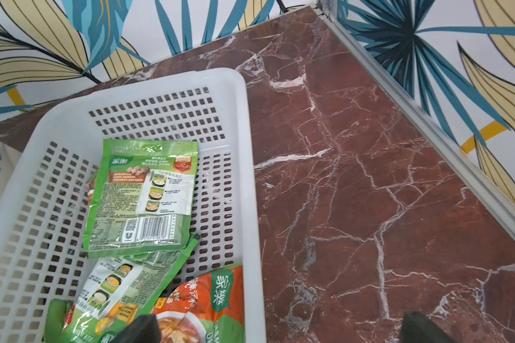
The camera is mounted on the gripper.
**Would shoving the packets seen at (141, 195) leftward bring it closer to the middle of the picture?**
No

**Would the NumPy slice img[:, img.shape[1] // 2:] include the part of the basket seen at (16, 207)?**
No

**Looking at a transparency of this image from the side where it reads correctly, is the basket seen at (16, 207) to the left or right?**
Left

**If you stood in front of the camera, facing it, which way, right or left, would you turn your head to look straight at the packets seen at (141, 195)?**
Right

